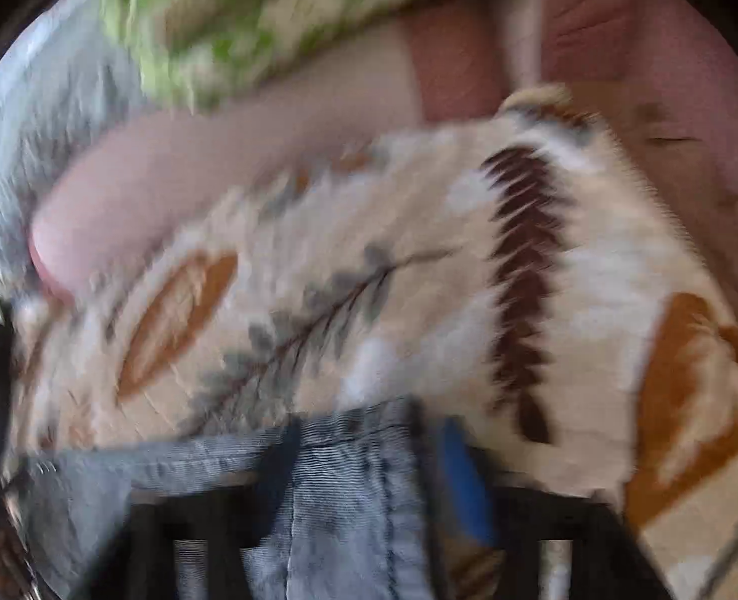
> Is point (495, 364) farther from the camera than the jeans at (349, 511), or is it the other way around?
point (495, 364)
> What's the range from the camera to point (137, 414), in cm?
17.5 cm
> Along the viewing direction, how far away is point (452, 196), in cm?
19.4 cm
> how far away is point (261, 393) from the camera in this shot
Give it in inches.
6.1 in
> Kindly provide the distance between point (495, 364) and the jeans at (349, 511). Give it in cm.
9.3 cm
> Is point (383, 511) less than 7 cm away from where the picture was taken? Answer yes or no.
no
